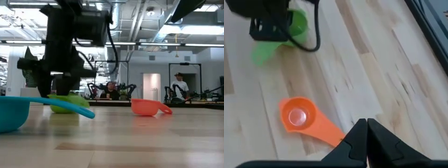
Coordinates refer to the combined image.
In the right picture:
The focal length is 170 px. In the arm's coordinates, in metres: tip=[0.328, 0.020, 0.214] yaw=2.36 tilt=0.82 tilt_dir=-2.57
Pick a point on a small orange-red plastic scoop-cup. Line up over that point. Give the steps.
Small orange-red plastic scoop-cup: at (299, 117)
Spot straight below the gripper: (328, 158)
Error right in the image ≈ -0.060 m
Error up in the image ≈ 0.067 m
Image right, in the arm's axes = (cos(yaw), sin(yaw)) = (cos(2.36), sin(2.36)) = (-0.710, 0.704)
Image up, in the arm's axes = (-sin(yaw), cos(yaw)) = (-0.704, -0.710)
Move = error right × image right + error up × image up = -0.060 × (-0.710, 0.704) + 0.067 × (-0.704, -0.710) = (-0.005, -0.090) m
Goal = tip + move = (0.328, 0.020) + (-0.005, -0.090) = (0.323, -0.070) m
Distance to move = √((-0.005)² + (-0.090)²) = 0.090 m
Lined up already (within 0.02 m)? 0.090 ≥ 0.02, so no
